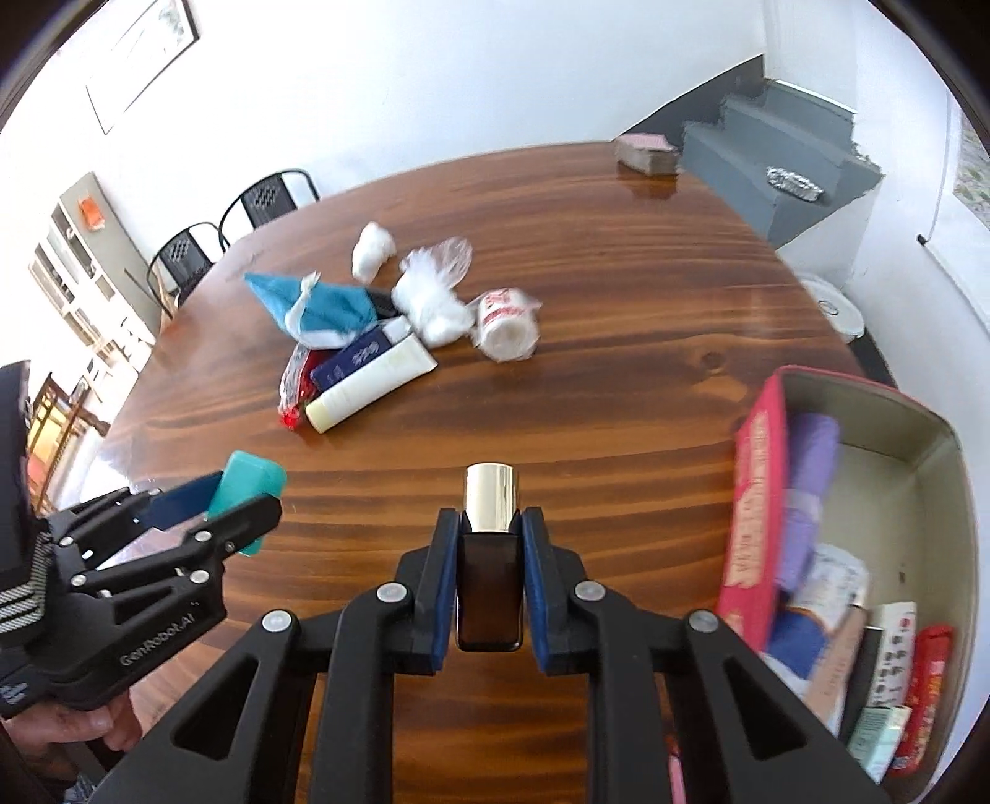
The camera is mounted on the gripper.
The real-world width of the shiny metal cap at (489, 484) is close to 1.6 cm.
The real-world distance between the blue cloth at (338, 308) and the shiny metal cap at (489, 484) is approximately 23.2 cm.
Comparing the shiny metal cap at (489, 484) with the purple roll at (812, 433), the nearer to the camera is the shiny metal cap.
